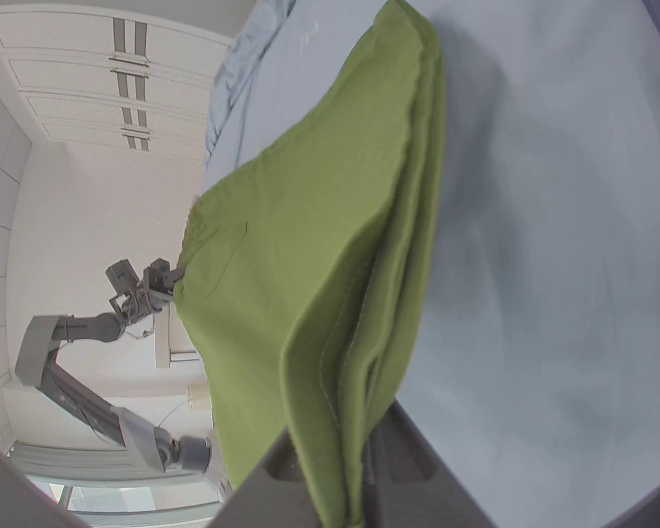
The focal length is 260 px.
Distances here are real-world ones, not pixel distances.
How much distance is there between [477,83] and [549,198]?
71 mm

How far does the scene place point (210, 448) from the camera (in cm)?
47.3

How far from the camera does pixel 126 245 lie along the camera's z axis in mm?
2819

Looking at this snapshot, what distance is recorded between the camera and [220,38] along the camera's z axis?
950mm

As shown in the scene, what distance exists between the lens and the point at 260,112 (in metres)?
0.44

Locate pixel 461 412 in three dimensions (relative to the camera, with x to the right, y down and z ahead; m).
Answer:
(0.060, 0.070, 0.103)

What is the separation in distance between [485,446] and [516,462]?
16 mm

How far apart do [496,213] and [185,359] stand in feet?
12.81

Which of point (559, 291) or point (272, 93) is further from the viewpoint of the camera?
point (272, 93)

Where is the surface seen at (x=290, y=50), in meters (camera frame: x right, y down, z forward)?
(-0.071, -0.358, 0.353)

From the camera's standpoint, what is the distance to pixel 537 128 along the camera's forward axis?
0.260 feet

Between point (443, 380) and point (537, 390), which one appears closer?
point (537, 390)

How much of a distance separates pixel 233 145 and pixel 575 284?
2.455ft

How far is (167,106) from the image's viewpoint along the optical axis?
1431 mm

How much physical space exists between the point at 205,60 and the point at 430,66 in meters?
1.57

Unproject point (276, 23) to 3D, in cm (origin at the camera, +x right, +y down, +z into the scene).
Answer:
(-12.5, -52.7, 43.0)

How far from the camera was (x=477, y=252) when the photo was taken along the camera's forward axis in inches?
4.10

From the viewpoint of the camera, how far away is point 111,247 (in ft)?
8.95

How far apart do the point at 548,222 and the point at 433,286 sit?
0.199 feet

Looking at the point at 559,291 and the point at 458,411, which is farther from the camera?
the point at 458,411

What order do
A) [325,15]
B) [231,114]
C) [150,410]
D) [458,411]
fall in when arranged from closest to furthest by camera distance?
[458,411], [325,15], [231,114], [150,410]

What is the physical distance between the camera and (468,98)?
107 millimetres

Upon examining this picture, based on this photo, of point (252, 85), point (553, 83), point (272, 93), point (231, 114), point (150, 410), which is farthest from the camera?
point (150, 410)
